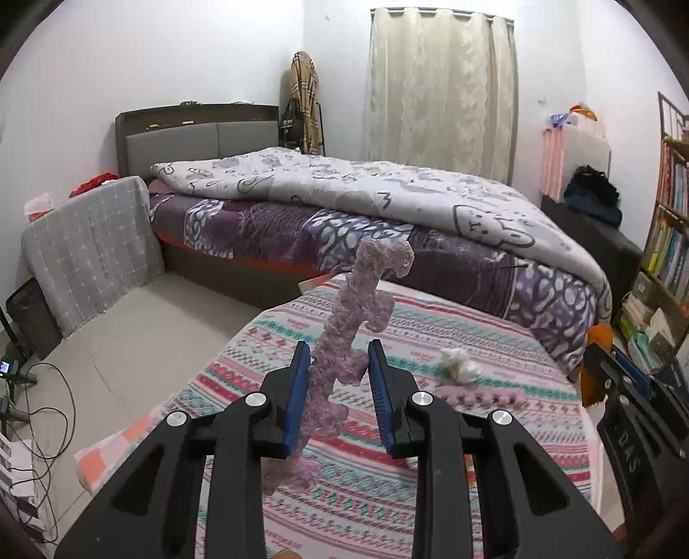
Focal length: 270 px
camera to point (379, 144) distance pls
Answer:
The camera is 235.6 cm from point (379, 144).
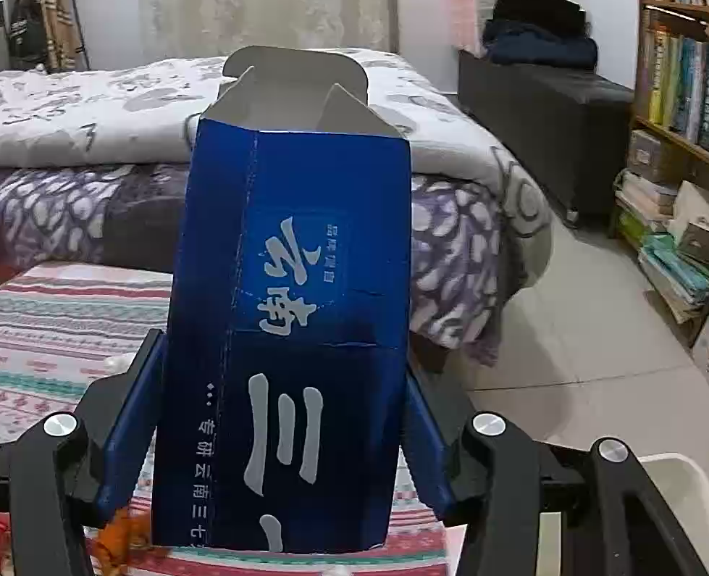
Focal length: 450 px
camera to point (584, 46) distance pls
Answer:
The camera is 147.4 cm from point (584, 46).
